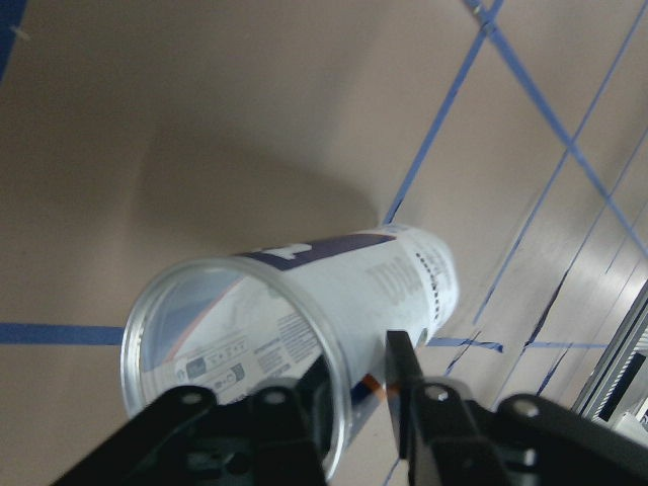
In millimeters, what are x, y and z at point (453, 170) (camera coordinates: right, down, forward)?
(92, -54, 359)

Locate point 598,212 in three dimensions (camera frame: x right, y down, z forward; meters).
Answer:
(0.373, -0.041, 0.661)

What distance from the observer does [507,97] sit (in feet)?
1.204

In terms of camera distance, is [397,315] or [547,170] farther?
[547,170]

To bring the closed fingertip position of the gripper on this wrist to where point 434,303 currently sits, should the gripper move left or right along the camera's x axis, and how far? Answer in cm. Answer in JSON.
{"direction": "right", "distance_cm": 3.9}

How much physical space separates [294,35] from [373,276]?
0.117 meters

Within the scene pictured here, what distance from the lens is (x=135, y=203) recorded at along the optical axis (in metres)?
0.200

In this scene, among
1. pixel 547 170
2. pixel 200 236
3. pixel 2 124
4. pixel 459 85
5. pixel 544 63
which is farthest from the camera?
pixel 547 170

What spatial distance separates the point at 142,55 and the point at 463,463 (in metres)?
0.172

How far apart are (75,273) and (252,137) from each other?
98mm

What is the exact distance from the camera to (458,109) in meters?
0.329

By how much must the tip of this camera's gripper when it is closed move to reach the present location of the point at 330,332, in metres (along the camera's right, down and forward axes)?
(-0.012, -0.010, -0.009)

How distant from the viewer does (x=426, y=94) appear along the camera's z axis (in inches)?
11.77

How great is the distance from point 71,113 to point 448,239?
30.4 centimetres

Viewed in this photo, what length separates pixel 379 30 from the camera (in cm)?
25.0

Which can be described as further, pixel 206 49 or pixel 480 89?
pixel 480 89

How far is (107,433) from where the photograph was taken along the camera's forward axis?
24.5 cm

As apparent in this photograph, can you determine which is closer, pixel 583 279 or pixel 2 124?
pixel 2 124

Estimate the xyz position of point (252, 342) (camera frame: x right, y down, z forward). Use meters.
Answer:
(-0.038, 0.048, 0.226)

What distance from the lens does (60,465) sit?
0.234 meters

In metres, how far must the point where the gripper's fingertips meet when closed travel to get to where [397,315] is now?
0.035

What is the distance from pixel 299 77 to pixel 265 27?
0.030 metres

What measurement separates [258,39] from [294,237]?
11.0cm

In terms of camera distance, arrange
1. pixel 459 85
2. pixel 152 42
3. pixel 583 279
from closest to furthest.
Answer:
pixel 152 42
pixel 459 85
pixel 583 279

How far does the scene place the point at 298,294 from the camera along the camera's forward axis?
0.152m

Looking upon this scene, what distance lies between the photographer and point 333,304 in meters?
0.161

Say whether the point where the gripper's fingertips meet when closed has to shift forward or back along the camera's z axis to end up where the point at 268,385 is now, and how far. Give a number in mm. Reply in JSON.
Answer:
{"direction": "back", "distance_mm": 44}
